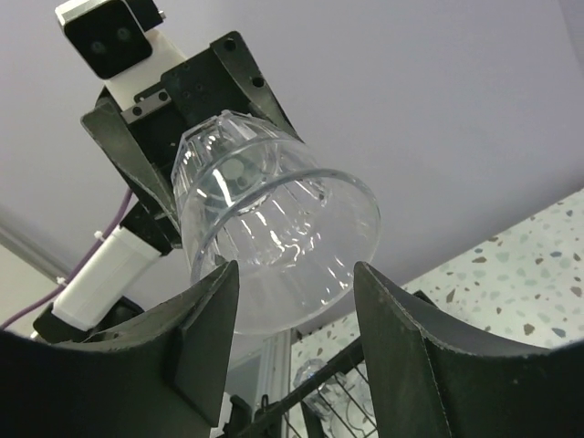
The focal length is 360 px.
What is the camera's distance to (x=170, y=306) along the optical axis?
0.310 ft

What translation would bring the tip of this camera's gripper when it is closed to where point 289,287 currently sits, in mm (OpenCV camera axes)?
(-3, 12, 21)

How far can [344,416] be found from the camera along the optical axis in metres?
0.604

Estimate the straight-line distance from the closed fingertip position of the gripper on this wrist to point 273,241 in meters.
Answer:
0.031

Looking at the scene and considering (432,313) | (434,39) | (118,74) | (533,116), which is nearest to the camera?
(432,313)

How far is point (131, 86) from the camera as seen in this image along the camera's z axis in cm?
24.3

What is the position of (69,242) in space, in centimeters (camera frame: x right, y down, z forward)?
(-49.5, 3.8, 76.7)

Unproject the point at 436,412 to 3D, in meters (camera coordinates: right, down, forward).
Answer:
(0.025, 0.034, 0.064)

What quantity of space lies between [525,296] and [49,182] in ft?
2.892

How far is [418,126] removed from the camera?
0.626 meters

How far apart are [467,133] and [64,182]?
76.4 centimetres

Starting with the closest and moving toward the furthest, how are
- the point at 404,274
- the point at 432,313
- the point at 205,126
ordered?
the point at 432,313
the point at 205,126
the point at 404,274

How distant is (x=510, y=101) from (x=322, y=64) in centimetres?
32.6

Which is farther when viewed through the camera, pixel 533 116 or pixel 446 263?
pixel 446 263

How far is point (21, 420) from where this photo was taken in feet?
0.124

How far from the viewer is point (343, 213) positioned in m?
0.167

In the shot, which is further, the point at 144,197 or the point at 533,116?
the point at 533,116

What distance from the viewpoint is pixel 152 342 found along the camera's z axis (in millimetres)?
65

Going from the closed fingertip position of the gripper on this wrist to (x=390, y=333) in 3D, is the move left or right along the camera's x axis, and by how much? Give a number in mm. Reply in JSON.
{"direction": "right", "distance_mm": 24}

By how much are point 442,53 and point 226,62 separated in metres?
0.466

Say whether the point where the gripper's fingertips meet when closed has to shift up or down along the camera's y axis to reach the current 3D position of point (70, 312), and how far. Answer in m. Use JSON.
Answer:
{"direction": "down", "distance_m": 0.087}

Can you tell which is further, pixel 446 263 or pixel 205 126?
pixel 446 263

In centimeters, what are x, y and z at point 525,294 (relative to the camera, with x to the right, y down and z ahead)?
(36.2, 11.2, 56.9)

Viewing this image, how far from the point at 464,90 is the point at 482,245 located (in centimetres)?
29.6

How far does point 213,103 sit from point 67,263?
0.740 metres

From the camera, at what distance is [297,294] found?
0.555ft

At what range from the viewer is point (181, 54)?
25.1 centimetres
